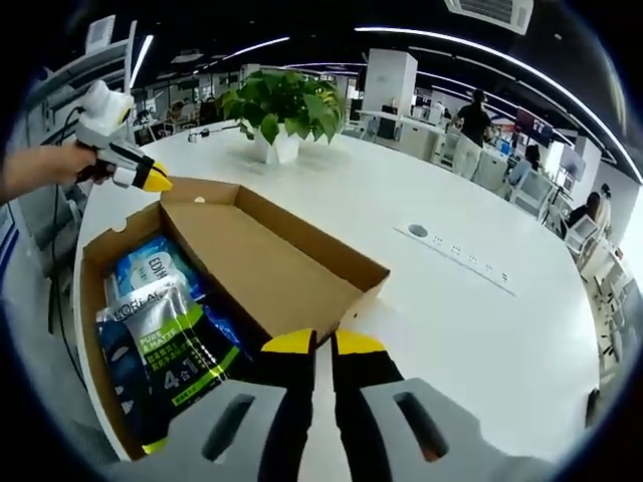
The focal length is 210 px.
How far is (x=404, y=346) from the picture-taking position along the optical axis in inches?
8.12

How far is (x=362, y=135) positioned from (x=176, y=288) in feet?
14.206

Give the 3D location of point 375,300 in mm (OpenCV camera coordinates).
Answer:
(67, 81, 257)

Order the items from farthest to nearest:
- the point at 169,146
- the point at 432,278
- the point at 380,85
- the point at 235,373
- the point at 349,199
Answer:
the point at 380,85 → the point at 169,146 → the point at 349,199 → the point at 432,278 → the point at 235,373

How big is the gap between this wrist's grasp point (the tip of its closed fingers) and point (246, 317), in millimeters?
73

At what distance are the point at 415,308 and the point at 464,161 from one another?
99.11 inches

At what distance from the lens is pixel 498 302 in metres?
0.250

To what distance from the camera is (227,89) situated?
0.459m

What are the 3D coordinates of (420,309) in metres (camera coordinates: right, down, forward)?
(0.129, 0.095, 0.246)

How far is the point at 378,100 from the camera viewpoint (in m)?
4.449

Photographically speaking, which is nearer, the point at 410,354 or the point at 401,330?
the point at 410,354

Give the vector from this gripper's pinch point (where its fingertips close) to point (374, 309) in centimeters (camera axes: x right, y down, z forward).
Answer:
(5.2, 3.4, 11.9)

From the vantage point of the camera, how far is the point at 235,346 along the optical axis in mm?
135

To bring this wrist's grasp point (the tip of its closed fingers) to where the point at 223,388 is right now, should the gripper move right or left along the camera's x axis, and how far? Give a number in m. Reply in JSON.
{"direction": "left", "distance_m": 0.045}

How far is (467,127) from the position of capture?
69.00 inches

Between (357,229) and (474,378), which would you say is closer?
(474,378)

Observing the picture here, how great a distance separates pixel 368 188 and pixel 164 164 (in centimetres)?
76.2

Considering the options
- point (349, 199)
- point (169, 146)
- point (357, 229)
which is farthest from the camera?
point (169, 146)

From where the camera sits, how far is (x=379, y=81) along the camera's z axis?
416.8cm

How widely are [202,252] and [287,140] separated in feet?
1.592

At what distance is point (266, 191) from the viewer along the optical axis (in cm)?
46.1

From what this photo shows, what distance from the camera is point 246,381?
2.31 inches

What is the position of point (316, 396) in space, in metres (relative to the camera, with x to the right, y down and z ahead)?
(-0.005, 0.152, 0.161)

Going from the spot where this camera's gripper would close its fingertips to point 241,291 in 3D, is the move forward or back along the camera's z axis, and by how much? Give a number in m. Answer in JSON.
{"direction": "forward", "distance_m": 0.035}

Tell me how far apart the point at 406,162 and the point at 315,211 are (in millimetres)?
536

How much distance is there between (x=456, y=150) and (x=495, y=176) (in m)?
0.626
